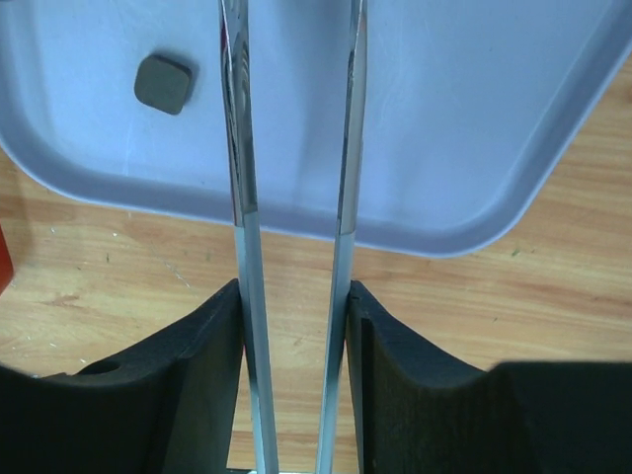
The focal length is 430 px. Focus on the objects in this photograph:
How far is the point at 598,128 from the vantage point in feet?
0.59

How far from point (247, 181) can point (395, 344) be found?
0.06 metres

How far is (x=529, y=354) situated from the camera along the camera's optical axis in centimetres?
28.3

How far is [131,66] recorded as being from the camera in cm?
15.5

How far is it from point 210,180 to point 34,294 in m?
0.13

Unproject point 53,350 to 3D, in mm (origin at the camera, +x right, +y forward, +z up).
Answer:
(-165, 264, -71)

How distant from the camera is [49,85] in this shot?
0.521ft

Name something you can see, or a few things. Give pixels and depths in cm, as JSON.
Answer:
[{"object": "tray", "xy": [451, 118], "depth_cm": 17.3}]

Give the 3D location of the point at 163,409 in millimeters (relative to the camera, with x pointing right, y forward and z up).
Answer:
(-23, 63, -26)

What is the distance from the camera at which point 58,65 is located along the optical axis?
15.4cm

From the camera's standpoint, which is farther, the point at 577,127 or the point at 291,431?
the point at 291,431

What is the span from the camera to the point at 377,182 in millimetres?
191

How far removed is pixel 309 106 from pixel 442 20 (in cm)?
5.7

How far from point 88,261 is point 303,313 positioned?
0.392 feet

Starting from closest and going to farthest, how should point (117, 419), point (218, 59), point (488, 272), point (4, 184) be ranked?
point (117, 419) → point (218, 59) → point (4, 184) → point (488, 272)

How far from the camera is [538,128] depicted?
6.95 inches

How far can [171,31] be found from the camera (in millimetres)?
148
